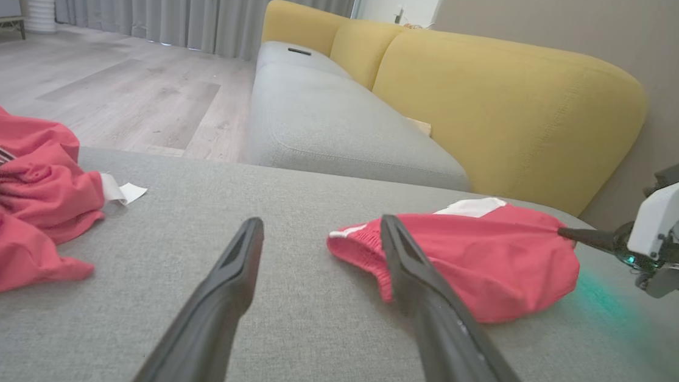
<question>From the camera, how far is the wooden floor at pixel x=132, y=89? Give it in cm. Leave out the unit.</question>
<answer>167.0</answer>
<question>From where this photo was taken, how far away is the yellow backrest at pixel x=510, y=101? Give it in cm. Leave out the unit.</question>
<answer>80.0</answer>
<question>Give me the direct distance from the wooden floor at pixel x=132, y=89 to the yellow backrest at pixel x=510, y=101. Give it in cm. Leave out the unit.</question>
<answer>191.5</answer>
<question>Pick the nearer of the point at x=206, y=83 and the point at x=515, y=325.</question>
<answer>point at x=515, y=325</answer>
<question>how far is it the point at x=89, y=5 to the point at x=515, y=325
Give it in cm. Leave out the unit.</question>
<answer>430.0</answer>
